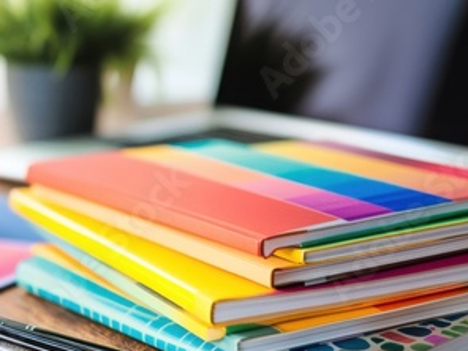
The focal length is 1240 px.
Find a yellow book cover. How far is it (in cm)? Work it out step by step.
Position in the image: (143, 258)
Endpoints: (10, 198), (269, 293)
Size in pixels = √((269 - 10)² + (293 - 198)²) = 276 px
Real size ≈ 16.1 cm
Distance from the camera = focal length · real size / size in pixels = 1240 · 16.1 / 276 = 72.3 cm
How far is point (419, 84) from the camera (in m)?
0.94
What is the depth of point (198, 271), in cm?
70.2
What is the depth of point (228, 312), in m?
0.66
